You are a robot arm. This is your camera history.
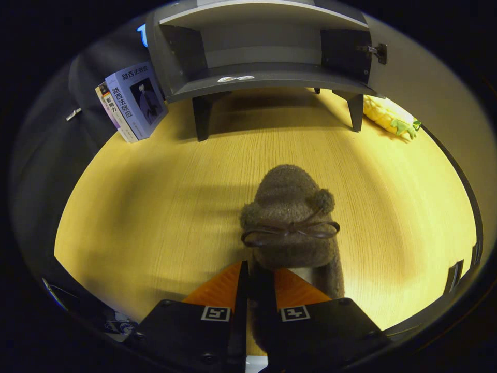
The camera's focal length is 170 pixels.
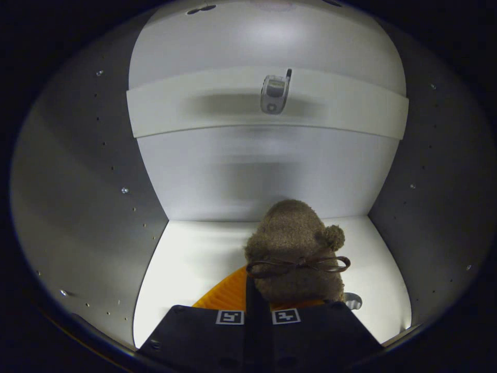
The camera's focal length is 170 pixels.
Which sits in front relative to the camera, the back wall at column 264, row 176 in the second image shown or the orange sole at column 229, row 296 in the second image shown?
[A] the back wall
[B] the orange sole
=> B
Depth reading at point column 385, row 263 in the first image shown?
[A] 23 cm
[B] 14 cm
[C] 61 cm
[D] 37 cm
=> B
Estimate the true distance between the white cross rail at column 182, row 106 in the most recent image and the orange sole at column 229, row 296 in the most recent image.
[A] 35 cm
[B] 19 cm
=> B
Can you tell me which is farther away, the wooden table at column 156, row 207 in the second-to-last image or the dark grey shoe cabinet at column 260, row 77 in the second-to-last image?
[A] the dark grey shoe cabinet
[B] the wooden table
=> B
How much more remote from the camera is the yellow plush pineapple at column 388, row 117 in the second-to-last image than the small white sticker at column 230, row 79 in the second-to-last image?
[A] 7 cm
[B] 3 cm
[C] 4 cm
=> C
